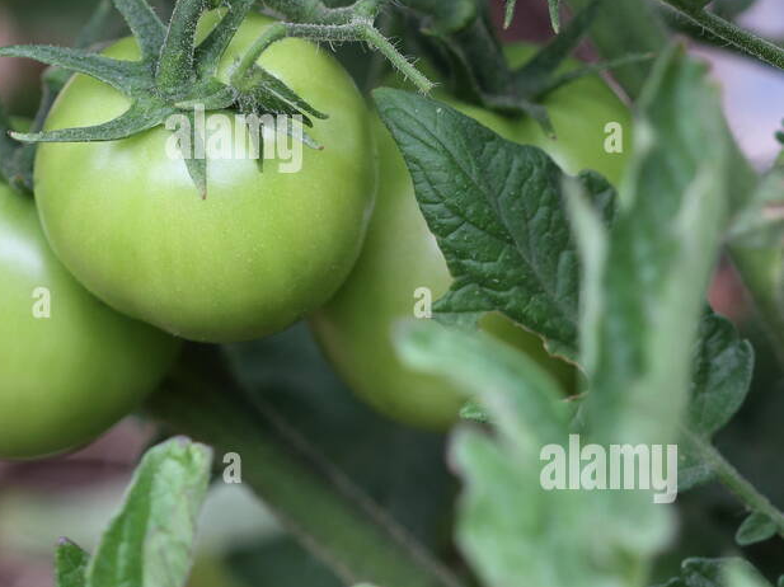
Input: Of the tomato leaf located at [144, 573] and the green tomato located at [427, 267], which has the smaller depth? Tell me briefly.
Output: Going with the tomato leaf.
Input: Determine the distance from the tomato leaf located at [144, 573] to the tomato calyx located at [178, 70]. (in cm) Tell me briefly.
Output: Roughly 9 centimetres in a straight line.
Input: What's the real length of the green tomato located at [427, 267], longest dimension? (in cm) Tell me briefly.
Output: That's around 7 centimetres.
